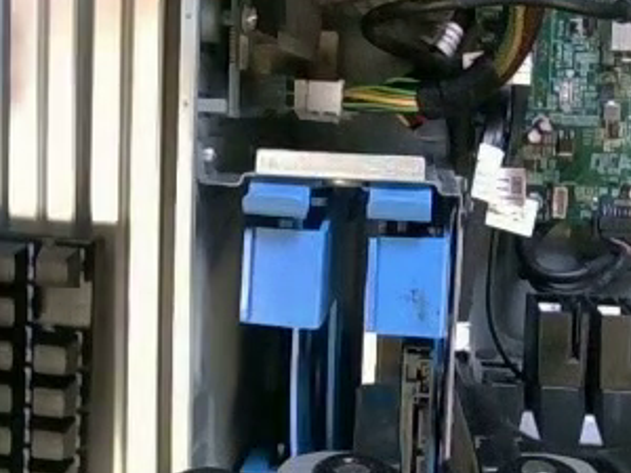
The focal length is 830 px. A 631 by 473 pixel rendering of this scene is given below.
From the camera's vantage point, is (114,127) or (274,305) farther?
(114,127)

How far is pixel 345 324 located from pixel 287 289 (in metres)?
0.041

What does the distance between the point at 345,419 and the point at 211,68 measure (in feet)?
0.390

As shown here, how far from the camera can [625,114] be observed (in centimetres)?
33.6

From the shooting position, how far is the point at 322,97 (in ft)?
0.877

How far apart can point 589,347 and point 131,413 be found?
0.218m

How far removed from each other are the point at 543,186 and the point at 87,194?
0.210 m

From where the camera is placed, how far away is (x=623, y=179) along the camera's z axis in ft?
1.117

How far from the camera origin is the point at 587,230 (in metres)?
0.347

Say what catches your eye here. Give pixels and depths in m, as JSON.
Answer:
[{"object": "disk", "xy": [419, 446], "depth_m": 0.228}]

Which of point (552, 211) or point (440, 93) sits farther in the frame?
point (552, 211)

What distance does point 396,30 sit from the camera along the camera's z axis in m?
0.309

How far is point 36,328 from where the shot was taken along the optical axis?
380mm

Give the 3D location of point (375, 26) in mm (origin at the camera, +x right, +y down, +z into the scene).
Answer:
(21, -73, 284)

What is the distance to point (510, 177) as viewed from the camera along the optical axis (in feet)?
0.928

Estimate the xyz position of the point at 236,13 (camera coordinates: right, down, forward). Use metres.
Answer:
(-0.022, -0.061, 0.225)

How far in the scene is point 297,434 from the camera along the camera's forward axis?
0.837 ft

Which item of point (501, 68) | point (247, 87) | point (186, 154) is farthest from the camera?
point (501, 68)
